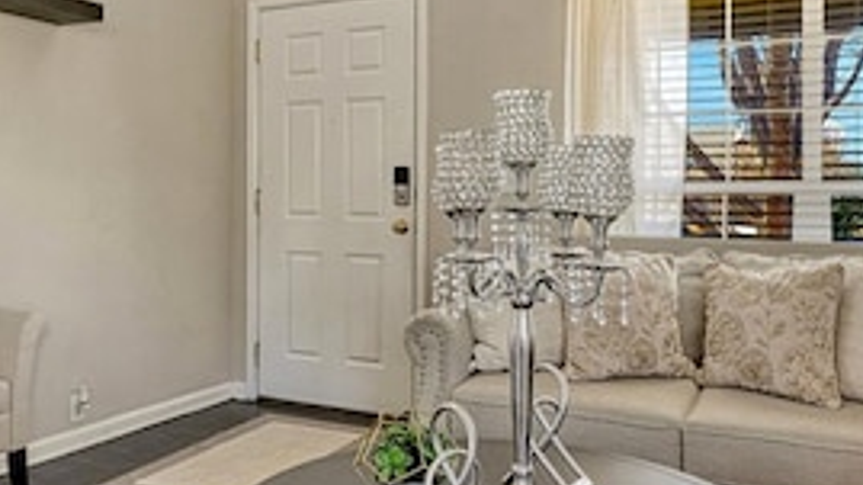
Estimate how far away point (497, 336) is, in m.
2.990
